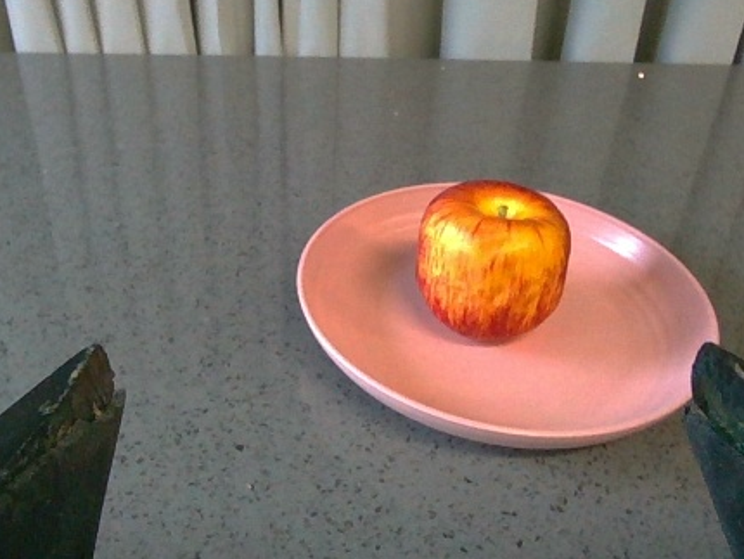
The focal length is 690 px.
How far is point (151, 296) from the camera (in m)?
0.363
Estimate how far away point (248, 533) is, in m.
0.244
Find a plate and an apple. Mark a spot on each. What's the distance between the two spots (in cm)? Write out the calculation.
Plate: pixel (602, 371), depth ≈ 31.3 cm
Apple: pixel (495, 237), depth ≈ 29.5 cm
Difference across the image ≈ 8.1 cm
Depth difference = 31.3 - 29.5 = 1.8 cm
Distance = √(difference across the image² + depth difference²) = √(8.1² + 1.8²) = 8.3 cm
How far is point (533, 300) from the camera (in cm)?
30.2
